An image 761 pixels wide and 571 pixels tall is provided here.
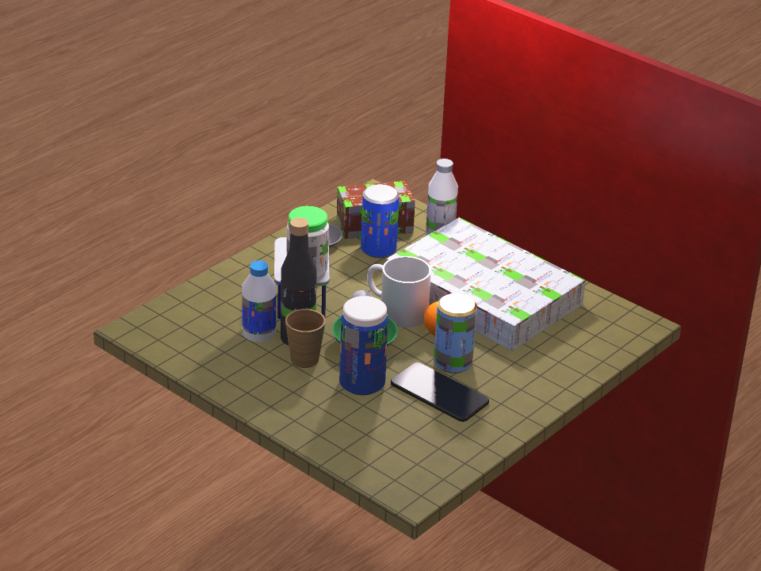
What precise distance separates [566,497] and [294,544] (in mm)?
598

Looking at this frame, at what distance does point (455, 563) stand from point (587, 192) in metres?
0.900

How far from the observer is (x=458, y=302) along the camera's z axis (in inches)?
115.09

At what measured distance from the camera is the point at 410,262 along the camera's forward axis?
309.0 cm

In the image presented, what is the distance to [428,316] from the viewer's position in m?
3.024

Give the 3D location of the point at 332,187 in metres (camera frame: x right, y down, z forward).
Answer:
(-0.138, -0.282, 5.105)

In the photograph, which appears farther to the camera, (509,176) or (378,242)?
(509,176)

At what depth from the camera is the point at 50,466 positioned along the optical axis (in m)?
4.033

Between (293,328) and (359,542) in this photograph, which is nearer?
(293,328)

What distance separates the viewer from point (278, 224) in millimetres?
4927

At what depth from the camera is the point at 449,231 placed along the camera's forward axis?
3236 millimetres

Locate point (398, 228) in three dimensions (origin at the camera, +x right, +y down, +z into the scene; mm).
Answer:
(33, -107, 3312)

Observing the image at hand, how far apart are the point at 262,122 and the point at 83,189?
64.9 centimetres

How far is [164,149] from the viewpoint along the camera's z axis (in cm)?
525.3

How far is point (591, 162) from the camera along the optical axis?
3.394m

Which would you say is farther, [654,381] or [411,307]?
[654,381]

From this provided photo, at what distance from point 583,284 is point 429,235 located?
30.0cm
